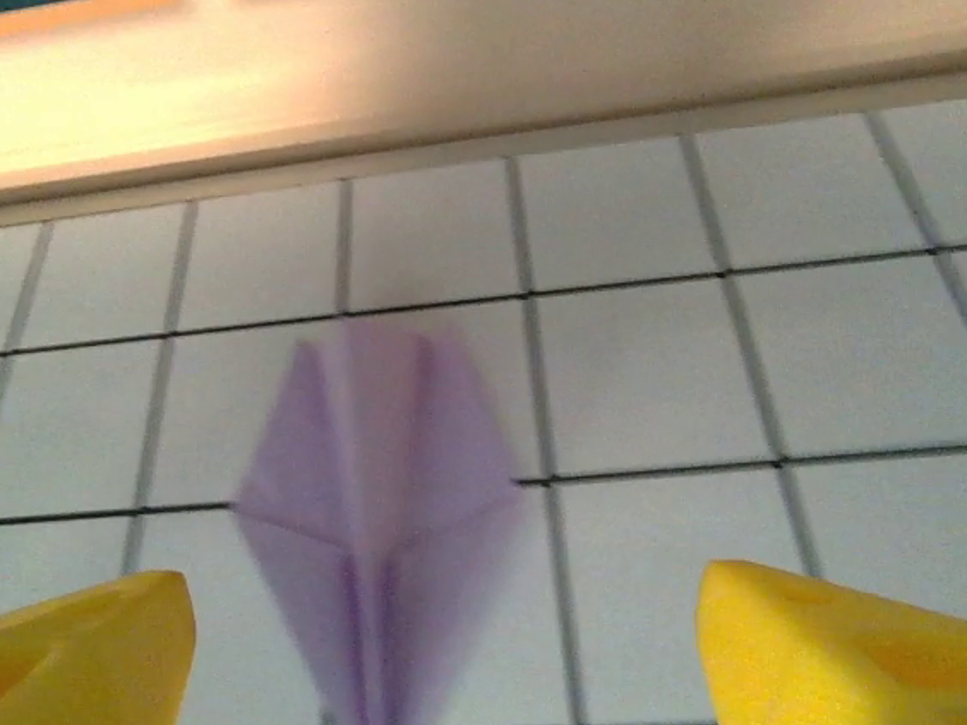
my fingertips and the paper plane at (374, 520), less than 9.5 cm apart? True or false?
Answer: false
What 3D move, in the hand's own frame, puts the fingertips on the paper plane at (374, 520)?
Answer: left by 2.5 cm; down by 13.3 cm; forward by 17.4 cm
